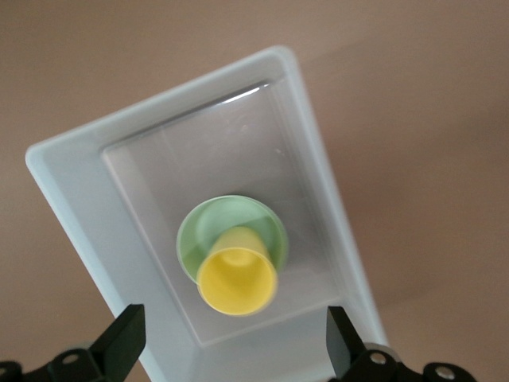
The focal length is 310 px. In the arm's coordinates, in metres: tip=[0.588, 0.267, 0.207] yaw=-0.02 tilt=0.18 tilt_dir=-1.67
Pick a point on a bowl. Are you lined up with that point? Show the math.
Bowl: at (205, 227)
Going straight down, the gripper lands at: (250, 199)
Error right in the picture ≈ -0.056 m
Error up in the picture ≈ -0.035 m
Picture right, in the arm's axes = (cos(yaw), sin(yaw)) = (cos(-0.02), sin(-0.02)) = (1.000, -0.020)
Picture up, in the arm's axes = (-sin(yaw), cos(yaw)) = (0.020, 1.000)
Move = error right × picture right + error up × picture up = -0.056 × (1.000, -0.020) + (-0.035) × (0.020, 1.000) = (-0.057, -0.034) m
Target = tip + move = (0.588, 0.267) + (-0.057, -0.034) = (0.531, 0.233) m
Length of the move = √((-0.057)² + (-0.034)²) = 0.066 m
Lined up (within 0.02 m)? 0.066 ≥ 0.02, so no
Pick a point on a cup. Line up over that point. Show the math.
Cup: at (237, 280)
Going straight down, the gripper lands at: (250, 199)
Error right in the picture ≈ -0.015 m
Error up in the picture ≈ -0.081 m
Picture right, in the arm's axes = (cos(yaw), sin(yaw)) = (cos(-0.02), sin(-0.02)) = (1.000, -0.020)
Picture up, in the arm's axes = (-sin(yaw), cos(yaw)) = (0.020, 1.000)
Move = error right × picture right + error up × picture up = -0.015 × (1.000, -0.020) + (-0.081) × (0.020, 1.000) = (-0.017, -0.081) m
Target = tip + move = (0.588, 0.267) + (-0.017, -0.081) = (0.571, 0.186) m
Length of the move = √((-0.017)² + (-0.081)²) = 0.083 m
Lined up before moving (within 0.02 m)? 0.083 ≥ 0.02, so no
